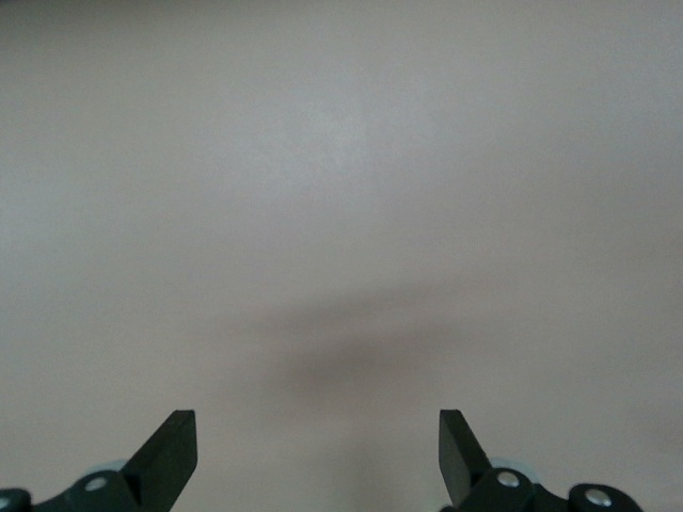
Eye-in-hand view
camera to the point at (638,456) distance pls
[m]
Maybe 0.626 m.
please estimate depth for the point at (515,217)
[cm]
I'd estimate 57.8 cm.
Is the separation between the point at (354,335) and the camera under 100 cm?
yes
